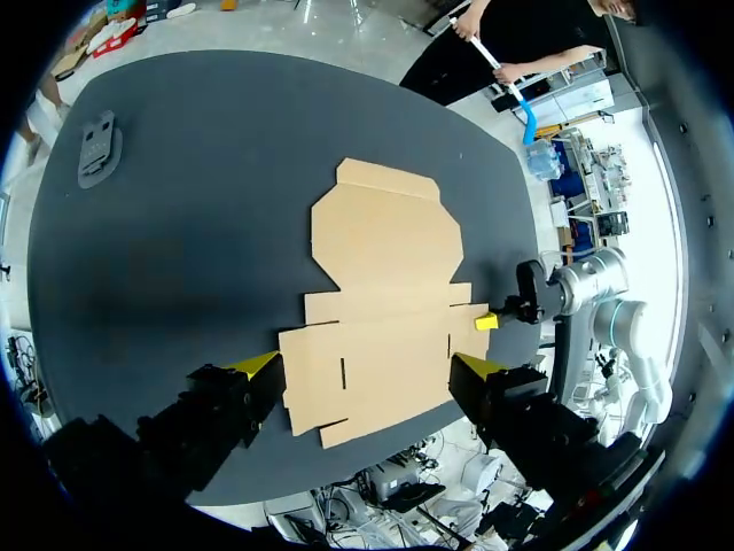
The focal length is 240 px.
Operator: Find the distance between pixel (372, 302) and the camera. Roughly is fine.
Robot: 315 mm.
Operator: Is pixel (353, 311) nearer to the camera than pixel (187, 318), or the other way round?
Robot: Pixel (187, 318).
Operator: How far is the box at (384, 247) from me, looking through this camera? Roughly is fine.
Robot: 332 mm.
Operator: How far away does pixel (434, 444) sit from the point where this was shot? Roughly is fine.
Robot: 1399 mm.
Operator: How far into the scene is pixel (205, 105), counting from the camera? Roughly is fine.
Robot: 210 mm.
